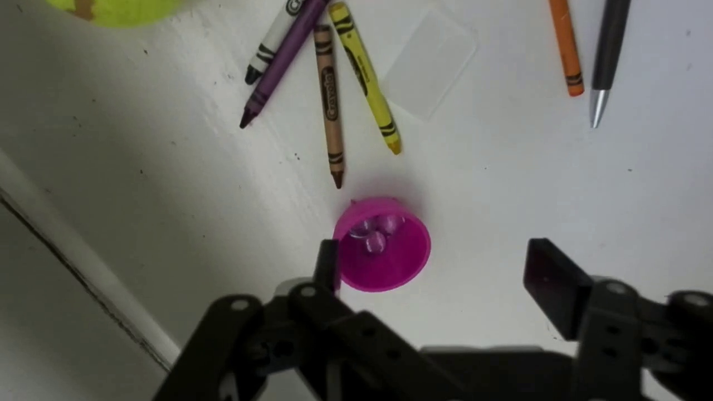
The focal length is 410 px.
### Which is farther out, the pink bowl at (390,268) or the translucent rectangle at (430,64)?
The more distant is the pink bowl.

### What's the depth to the pen at (608,50)? (Unit: centimetres)
I'd say 22.8 cm.

### Which object lies further away from the lens, the spot at (42,29) or the spot at (690,73)?
The spot at (690,73), by depth.

### Camera-to-spot at (455,64) range? (Unit: centimetres)
It's roughly 22.6 cm from the lens.

### In the actual world, the spot at (478,209) is how far from the pen at (608,50)? (Unit: centimetres)
Roughly 11.7 cm in a straight line.

### Tell me the distance from the viewpoint to the spot at (232,72). (Unit: centimetres)
The spot at (232,72) sits about 21.0 cm away.

